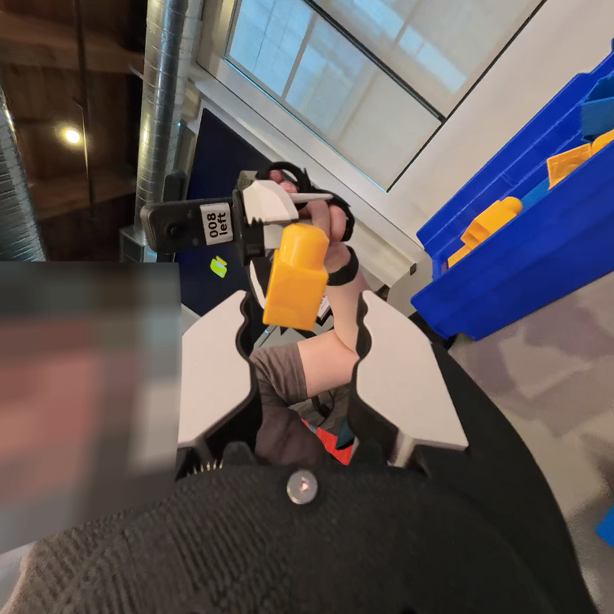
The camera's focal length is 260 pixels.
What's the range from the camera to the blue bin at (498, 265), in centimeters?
The depth is 25.0 cm.
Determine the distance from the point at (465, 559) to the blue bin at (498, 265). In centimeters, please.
Just about 27.4 cm.
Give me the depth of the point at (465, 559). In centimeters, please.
About 4.1 cm from the camera.
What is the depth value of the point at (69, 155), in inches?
It's roughly 98.3 in from the lens.
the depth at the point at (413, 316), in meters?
Roughly 0.451 m from the viewpoint.
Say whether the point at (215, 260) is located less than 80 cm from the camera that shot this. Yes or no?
No
